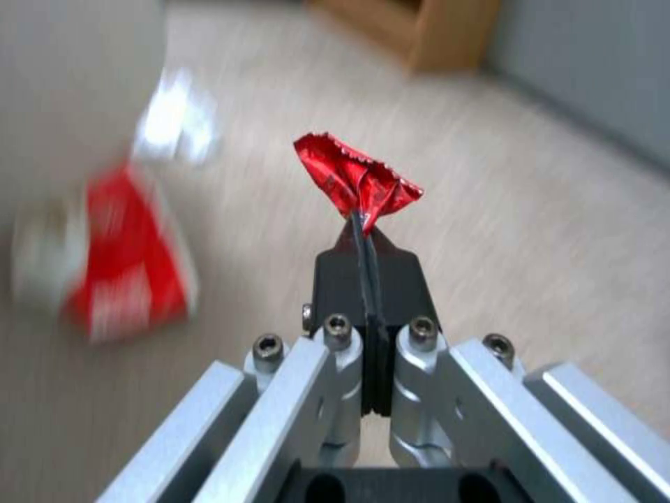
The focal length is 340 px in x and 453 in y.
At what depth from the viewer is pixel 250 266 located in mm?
308

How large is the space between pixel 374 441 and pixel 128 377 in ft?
0.558

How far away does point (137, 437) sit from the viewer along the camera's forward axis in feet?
0.670

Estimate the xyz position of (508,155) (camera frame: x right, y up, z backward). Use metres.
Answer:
(0.251, 0.105, -0.495)

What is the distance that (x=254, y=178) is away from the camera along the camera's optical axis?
0.386 meters

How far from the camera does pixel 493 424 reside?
6.7 cm

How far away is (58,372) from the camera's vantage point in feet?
0.712

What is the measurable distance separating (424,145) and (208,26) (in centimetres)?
42.7

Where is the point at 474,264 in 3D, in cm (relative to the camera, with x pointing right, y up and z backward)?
(13.5, -1.0, -33.3)

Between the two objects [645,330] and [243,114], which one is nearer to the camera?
[645,330]

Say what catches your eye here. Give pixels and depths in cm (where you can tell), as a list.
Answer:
- small crumpled red wrapper [355, 181]
- red-and-white wrapper [125, 259]: 25.6 cm

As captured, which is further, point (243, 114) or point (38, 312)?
point (243, 114)

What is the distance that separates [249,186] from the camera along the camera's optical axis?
0.376 metres

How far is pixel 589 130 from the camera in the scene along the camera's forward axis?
2.274 feet

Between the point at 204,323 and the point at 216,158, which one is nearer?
the point at 204,323

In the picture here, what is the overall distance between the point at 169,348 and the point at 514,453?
238 millimetres

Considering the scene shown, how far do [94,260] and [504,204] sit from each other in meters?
0.409

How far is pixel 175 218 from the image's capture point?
1.064 feet
